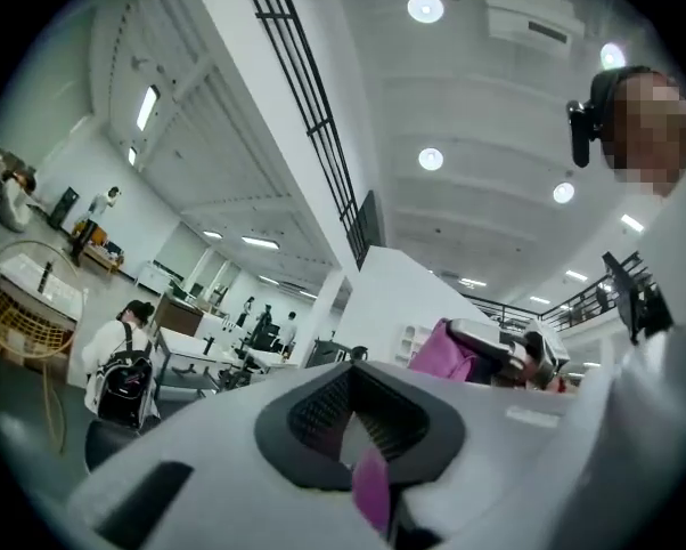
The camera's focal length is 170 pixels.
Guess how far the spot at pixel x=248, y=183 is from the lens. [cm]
242.7 centimetres, roughly.

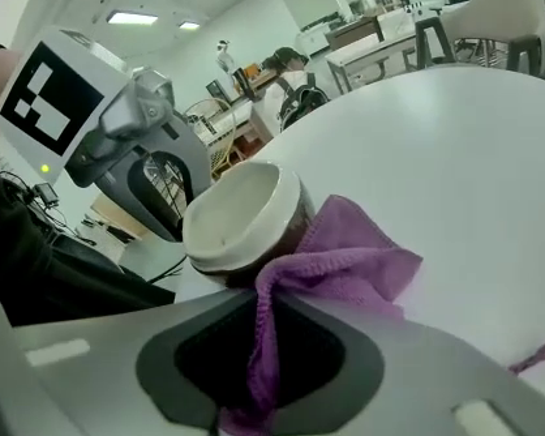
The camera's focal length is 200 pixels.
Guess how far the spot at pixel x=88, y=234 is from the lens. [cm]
217.3 centimetres, roughly.

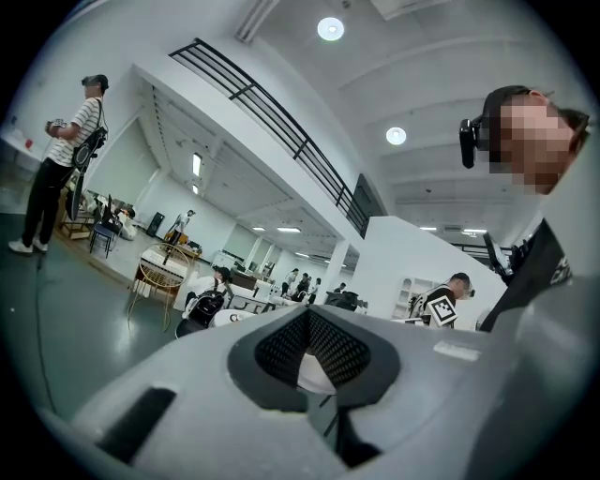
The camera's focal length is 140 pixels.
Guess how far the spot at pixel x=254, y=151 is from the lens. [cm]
191.3 centimetres, roughly.

